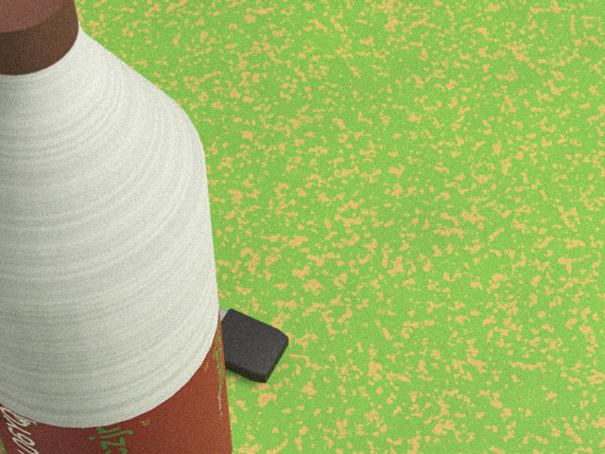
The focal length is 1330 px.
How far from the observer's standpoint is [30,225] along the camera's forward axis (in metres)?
0.355

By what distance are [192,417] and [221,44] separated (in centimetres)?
31.6

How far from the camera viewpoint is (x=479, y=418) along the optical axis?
60.4 centimetres

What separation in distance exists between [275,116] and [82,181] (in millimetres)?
355

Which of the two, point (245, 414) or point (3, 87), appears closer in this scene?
point (3, 87)

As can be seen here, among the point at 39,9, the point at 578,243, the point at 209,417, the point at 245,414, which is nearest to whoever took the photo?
the point at 39,9

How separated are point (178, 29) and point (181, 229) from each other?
0.376 metres

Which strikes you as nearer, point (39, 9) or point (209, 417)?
point (39, 9)

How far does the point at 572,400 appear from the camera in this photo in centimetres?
60.9

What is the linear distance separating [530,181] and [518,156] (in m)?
0.016

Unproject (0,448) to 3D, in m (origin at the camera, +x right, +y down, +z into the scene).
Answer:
(-0.135, 0.099, 0.595)

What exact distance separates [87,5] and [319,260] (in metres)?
0.214

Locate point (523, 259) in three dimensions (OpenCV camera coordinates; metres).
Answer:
(0.108, 0.016, 0.652)

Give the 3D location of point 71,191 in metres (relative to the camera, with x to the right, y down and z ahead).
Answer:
(-0.061, -0.009, 0.353)

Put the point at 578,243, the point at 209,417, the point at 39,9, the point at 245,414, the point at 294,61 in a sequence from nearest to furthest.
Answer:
the point at 39,9 < the point at 209,417 < the point at 245,414 < the point at 578,243 < the point at 294,61

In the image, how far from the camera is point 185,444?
1.548 ft

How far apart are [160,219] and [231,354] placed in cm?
24.7

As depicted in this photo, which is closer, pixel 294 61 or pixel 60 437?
pixel 60 437

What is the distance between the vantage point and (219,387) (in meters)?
0.481

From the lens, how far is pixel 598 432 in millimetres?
600

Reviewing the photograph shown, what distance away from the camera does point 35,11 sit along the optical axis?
322 millimetres

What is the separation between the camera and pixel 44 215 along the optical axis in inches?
13.93

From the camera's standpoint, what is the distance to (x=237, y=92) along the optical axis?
2.335 ft
